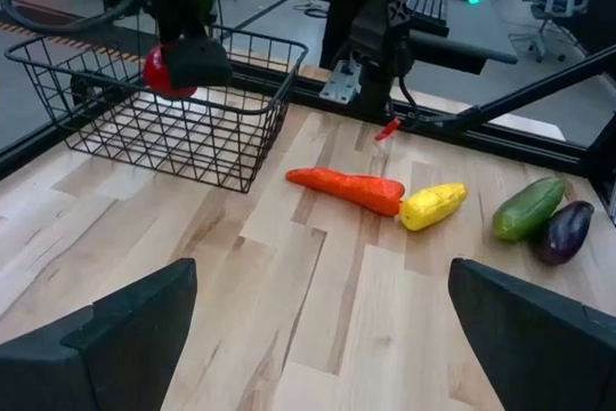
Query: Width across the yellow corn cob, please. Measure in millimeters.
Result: around 39 millimeters
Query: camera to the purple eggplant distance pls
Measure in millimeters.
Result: around 404 millimeters
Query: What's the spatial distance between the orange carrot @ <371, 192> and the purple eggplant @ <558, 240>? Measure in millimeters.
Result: around 210 millimeters
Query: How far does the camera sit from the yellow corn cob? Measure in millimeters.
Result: around 421 millimeters
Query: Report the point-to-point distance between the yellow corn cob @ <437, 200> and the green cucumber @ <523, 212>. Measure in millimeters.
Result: around 102 millimeters
